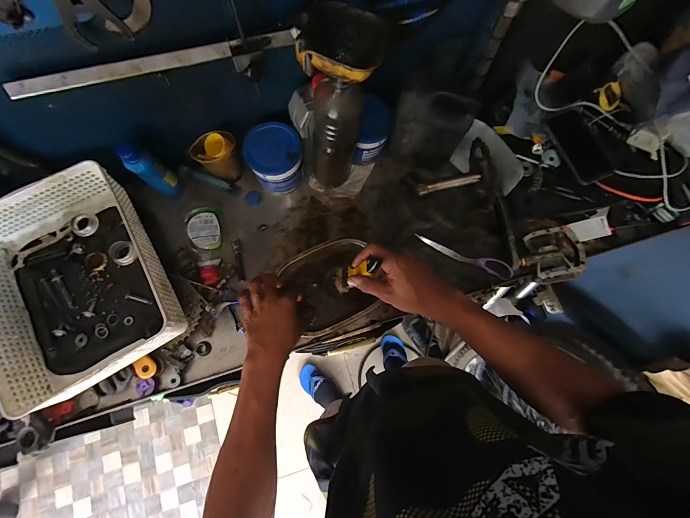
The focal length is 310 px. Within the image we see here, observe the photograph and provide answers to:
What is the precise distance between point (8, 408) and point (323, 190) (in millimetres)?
590

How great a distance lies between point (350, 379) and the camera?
1.338m

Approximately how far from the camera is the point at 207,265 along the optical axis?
0.564 m

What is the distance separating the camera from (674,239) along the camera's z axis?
0.702 meters

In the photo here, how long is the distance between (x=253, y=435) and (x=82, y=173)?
0.512 m

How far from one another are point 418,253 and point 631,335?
0.762 meters

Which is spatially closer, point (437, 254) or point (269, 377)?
point (269, 377)

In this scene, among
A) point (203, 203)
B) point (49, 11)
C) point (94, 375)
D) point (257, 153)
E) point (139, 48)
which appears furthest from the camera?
point (203, 203)

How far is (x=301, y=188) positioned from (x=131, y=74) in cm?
32.0

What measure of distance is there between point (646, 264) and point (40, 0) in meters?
1.205

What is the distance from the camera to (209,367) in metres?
0.558

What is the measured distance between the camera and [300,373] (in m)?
1.339

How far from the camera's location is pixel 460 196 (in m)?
0.646

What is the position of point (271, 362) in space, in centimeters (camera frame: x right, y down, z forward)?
(-10.3, 14.6, 43.0)

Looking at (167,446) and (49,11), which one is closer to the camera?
(49,11)

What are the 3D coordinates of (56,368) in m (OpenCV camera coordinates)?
(-0.468, 0.177, 0.496)

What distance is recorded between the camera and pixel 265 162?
547mm

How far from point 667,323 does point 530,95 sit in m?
0.687

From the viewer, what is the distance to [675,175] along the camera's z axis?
567 mm

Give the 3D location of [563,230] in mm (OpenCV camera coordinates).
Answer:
(418, -55, 585)

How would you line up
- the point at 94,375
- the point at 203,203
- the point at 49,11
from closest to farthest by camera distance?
the point at 49,11, the point at 94,375, the point at 203,203

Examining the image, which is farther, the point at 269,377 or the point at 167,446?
the point at 167,446

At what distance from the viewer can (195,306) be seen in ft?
1.832
